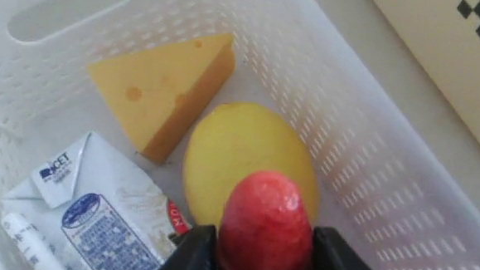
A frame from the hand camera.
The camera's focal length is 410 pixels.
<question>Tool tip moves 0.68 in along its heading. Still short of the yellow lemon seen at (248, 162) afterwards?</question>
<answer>yes</answer>
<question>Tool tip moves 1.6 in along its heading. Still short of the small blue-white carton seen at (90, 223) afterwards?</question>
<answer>no</answer>
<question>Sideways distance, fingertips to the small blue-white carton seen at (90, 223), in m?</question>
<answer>Should be 0.064 m to the left.</answer>
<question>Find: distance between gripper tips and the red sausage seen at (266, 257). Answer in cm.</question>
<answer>Distance is 2.5 cm.</answer>
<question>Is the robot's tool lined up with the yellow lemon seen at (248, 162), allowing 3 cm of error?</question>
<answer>yes</answer>
